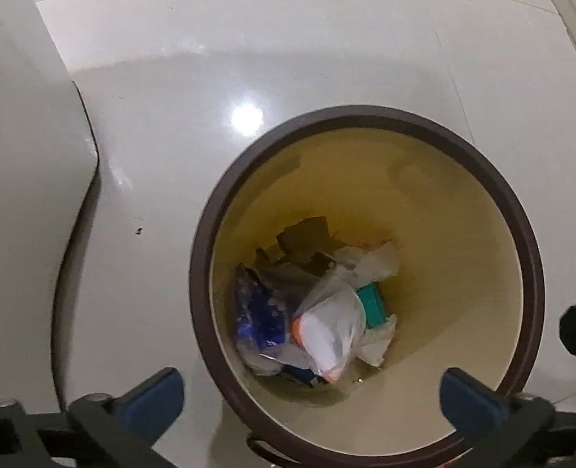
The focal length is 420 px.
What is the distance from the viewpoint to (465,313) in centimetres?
35.4

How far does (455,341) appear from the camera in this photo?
1.170 ft

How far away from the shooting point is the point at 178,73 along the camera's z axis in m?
0.564

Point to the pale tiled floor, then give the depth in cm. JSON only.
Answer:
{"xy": [312, 32], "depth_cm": 61.4}

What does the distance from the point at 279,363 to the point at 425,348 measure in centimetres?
15.7

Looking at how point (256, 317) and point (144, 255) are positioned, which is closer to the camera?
point (256, 317)

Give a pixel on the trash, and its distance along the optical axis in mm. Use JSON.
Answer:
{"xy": [312, 315], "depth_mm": 393}

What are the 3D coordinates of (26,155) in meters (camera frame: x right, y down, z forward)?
(-0.221, -0.072, 0.304)

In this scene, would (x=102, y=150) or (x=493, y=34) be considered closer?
(x=102, y=150)

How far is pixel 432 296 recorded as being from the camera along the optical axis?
0.416 metres

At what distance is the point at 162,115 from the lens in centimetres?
54.4

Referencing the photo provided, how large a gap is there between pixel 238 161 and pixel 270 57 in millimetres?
396

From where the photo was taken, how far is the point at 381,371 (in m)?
0.469

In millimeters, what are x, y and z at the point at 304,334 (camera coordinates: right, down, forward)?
(15, 93, 381)

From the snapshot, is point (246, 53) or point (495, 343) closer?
point (495, 343)

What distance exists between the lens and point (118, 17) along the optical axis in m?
0.579

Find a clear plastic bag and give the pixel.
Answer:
[332, 335]

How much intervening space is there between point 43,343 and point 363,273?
350 mm

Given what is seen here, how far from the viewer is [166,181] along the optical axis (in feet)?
1.710

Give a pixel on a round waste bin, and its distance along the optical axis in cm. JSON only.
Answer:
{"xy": [535, 270], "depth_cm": 27.5}

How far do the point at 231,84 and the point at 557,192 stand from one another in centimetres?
55.5

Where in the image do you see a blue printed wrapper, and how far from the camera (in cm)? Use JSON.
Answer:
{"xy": [259, 315], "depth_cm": 37.9}
